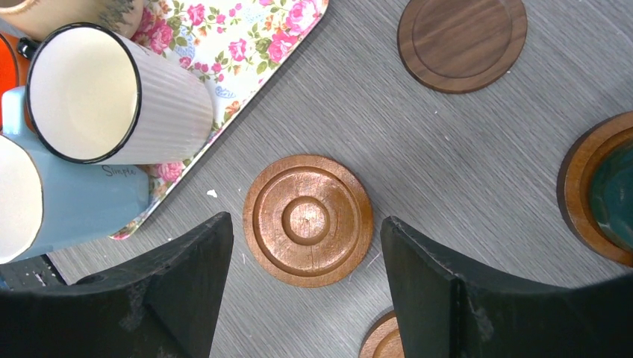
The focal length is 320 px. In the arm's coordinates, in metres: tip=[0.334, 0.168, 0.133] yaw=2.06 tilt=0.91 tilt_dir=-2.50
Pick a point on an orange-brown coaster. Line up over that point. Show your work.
Orange-brown coaster: at (308, 216)
Where the gripper would land: (335, 208)
Offset right in the picture ≈ -0.023 m
Offset up in the picture ≈ -0.007 m
Picture right, in the arm's axes = (cos(yaw), sin(yaw)) = (cos(2.06), sin(2.06)) = (-0.470, 0.883)
Picture up, in the arm's axes = (-sin(yaw), cos(yaw)) = (-0.883, -0.470)
Move = offset right * picture right + offset up * picture up = -0.023 * (-0.470, 0.883) + (-0.007) * (-0.883, -0.470) = (0.017, -0.017) m
Target = tip + move = (0.334, 0.168) + (0.017, -0.017) = (0.351, 0.151) m
Distance to move = sqrt(0.017^2 + (-0.017)^2) = 0.024 m
Lined up before moving (within 0.02 m)? 0.024 >= 0.02, so no
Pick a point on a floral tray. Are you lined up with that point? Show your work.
Floral tray: at (229, 39)
Where the gripper would land: (335, 208)
Offset right in the picture ≈ -0.091 m
Offset up in the picture ≈ 0.146 m
Picture right, in the arm's axes = (cos(yaw), sin(yaw)) = (cos(2.06), sin(2.06)) = (-0.470, 0.883)
Picture up, in the arm's axes = (-sin(yaw), cos(yaw)) = (-0.883, -0.470)
Move = offset right * picture right + offset up * picture up = -0.091 * (-0.470, 0.883) + 0.146 * (-0.883, -0.470) = (-0.086, -0.149) m
Target = tip + move = (0.334, 0.168) + (-0.086, -0.149) = (0.248, 0.019) m
Distance to move = sqrt((-0.086)^2 + (-0.149)^2) = 0.172 m
Lined up (within 0.02 m)? 0.172 >= 0.02, so no
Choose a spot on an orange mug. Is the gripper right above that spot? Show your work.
Orange mug: at (14, 67)
Where the gripper would land: (335, 208)
Offset right in the picture ≈ -0.217 m
Offset up in the picture ≈ 0.102 m
Picture right, in the arm's axes = (cos(yaw), sin(yaw)) = (cos(2.06), sin(2.06)) = (-0.470, 0.883)
Picture up, in the arm's axes = (-sin(yaw), cos(yaw)) = (-0.883, -0.470)
Move = offset right * picture right + offset up * picture up = -0.217 * (-0.470, 0.883) + 0.102 * (-0.883, -0.470) = (0.012, -0.240) m
Target = tip + move = (0.334, 0.168) + (0.012, -0.240) = (0.346, -0.072) m
Distance to move = sqrt(0.012^2 + (-0.240)^2) = 0.240 m
Lined up (within 0.02 m)? 0.240 >= 0.02, so no
